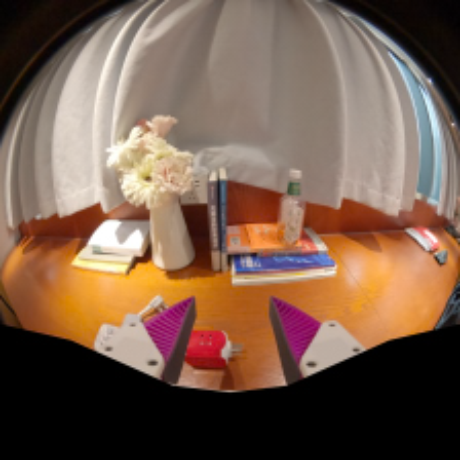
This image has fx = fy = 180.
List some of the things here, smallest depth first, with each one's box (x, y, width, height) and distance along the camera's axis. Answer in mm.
1. red power adapter: [185, 331, 57, 39], 217 mm
2. upright book: [207, 170, 15, 101], 363 mm
3. clear glass bottle: [277, 168, 29, 78], 439 mm
4. yellow notepad: [72, 255, 59, 20], 441 mm
5. white vase: [150, 197, 45, 74], 450 mm
6. blue book: [234, 253, 103, 22], 453 mm
7. white book: [78, 246, 58, 17], 472 mm
8. white book: [88, 220, 62, 37], 490 mm
9. white power strip: [181, 172, 26, 33], 507 mm
10. orange book: [228, 224, 101, 33], 509 mm

